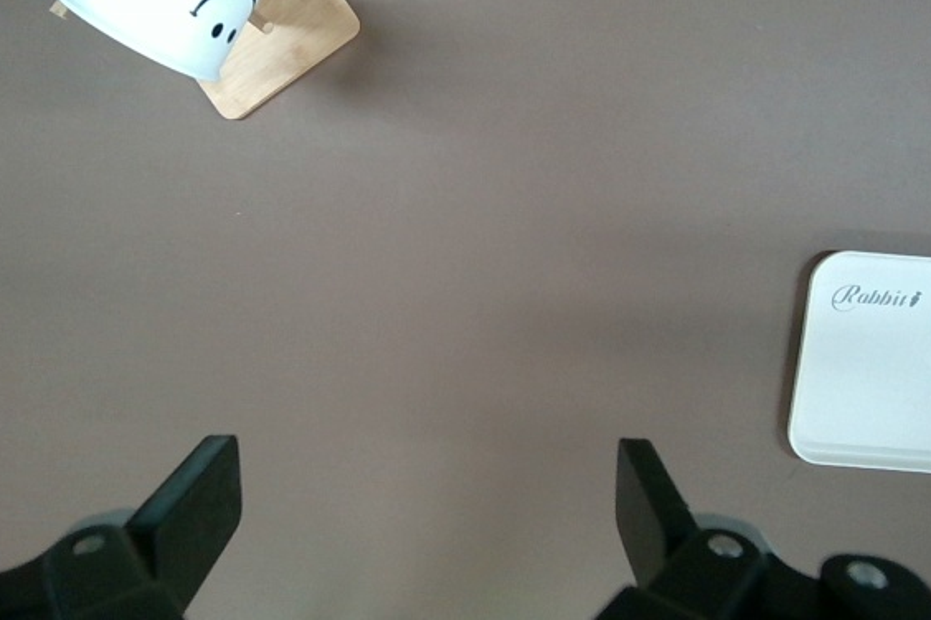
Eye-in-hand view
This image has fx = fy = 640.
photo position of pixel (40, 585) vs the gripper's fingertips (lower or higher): lower
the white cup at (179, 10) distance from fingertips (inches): 11.3
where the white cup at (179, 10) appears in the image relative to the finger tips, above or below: above
